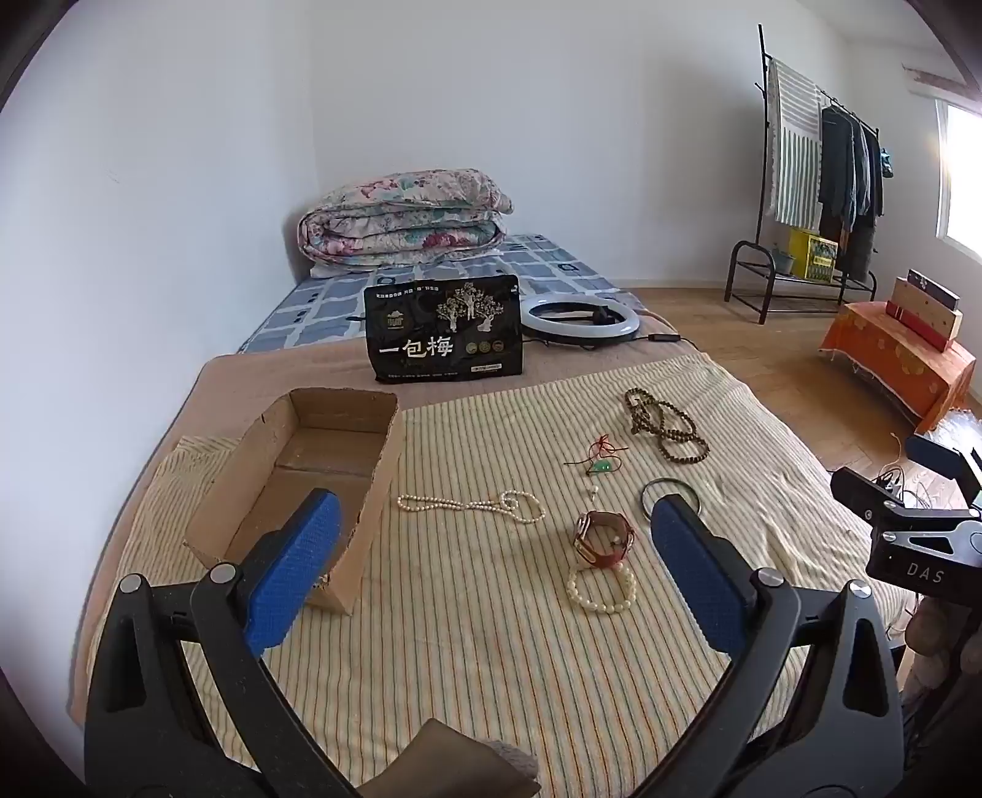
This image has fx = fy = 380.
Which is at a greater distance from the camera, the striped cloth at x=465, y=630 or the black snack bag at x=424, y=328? black snack bag
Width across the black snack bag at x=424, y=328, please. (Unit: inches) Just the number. 5.9
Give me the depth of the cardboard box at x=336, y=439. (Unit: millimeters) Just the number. 450
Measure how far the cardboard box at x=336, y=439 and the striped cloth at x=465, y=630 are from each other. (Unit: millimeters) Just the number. 291
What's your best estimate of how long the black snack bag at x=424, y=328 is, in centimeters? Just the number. 23.2
